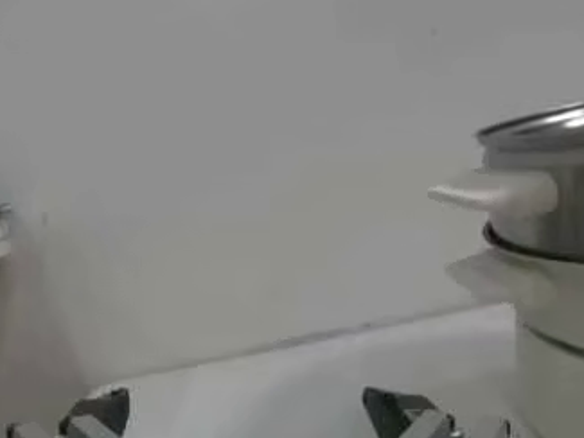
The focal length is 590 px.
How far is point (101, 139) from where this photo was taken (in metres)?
0.683

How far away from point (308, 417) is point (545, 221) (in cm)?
29.0

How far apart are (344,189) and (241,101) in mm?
156

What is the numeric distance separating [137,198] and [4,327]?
0.242 metres

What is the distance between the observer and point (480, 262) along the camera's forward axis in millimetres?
407

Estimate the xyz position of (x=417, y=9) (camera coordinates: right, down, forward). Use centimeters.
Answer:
(13.4, -22.8, 69.4)

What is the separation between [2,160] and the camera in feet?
2.219

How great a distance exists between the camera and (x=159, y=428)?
1.881 ft

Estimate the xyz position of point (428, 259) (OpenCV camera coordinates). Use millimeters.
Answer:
(159, 49, 729)

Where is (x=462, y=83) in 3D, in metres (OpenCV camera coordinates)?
(0.187, -0.150, 0.708)

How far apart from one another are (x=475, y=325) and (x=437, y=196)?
341 millimetres

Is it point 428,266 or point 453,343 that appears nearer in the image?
point 453,343

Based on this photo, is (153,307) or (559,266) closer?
(559,266)

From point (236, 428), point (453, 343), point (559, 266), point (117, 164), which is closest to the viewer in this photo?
point (559, 266)

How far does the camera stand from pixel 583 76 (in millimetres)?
717

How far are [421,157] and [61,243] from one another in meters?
0.438

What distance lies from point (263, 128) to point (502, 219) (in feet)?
1.172

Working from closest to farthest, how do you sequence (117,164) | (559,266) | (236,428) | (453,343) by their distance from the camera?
1. (559,266)
2. (236,428)
3. (453,343)
4. (117,164)

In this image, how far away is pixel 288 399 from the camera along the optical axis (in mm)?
585

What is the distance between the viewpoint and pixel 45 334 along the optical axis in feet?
2.326

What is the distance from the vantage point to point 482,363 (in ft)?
1.939

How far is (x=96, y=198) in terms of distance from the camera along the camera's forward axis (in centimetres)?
69.1
